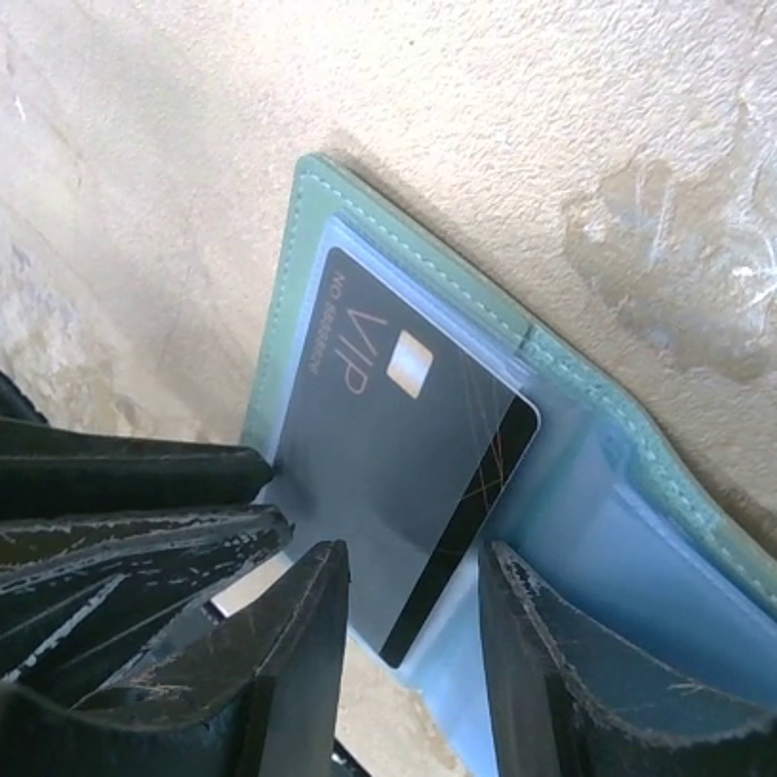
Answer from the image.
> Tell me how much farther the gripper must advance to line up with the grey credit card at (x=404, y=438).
1.8 cm
